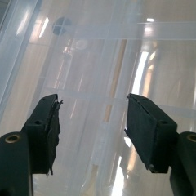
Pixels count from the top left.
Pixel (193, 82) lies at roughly 30 centimeters from the camera.
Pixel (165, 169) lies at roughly 8 centimeters from the camera.
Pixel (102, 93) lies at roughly 33 centimeters from the camera.
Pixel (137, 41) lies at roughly 34 centimeters from the camera.
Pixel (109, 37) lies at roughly 36 centimeters from the camera.
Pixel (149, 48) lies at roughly 33 centimeters from the camera.
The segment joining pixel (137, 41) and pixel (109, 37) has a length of 6 centimeters.
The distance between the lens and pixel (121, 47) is 35 centimeters.
